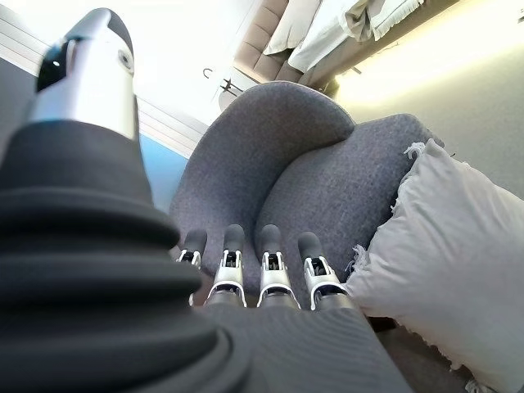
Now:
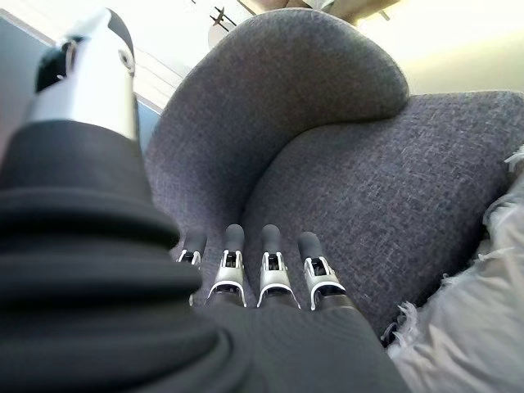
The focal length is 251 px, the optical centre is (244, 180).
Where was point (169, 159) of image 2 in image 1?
[197, 187]
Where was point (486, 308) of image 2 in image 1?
[396, 234]
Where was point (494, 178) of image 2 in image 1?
[399, 164]
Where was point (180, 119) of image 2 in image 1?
[204, 159]
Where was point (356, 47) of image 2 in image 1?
[313, 100]
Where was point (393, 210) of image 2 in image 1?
[344, 191]
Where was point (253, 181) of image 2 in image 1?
[261, 200]
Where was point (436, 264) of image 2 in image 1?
[373, 219]
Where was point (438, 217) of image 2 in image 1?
[366, 189]
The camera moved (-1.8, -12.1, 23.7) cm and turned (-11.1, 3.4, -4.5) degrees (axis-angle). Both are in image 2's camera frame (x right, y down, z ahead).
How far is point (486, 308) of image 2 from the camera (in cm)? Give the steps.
Match in image 1: (396, 234)
Lens distortion: small
Corrected for the turn = (396, 234) rotated by (11.1, -3.4, 4.5) degrees = (370, 194)
Shift in x = 370 - 486 = -116 px
Pixels from centre = 370 - 244 = 126 px
Depth = (focal length · move right - pixels from centre · move ahead) / shift = (251 · (-1.8) - 126 · 23.7) / (-116) = (-451.8 - 2986.2) / (-116) = -3438 / (-116) = 29.6 cm
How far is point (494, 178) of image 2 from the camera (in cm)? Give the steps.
Match in image 1: (399, 164)
Lens distortion: too large to triangulate
Estimated depth ≈ 34.7 cm
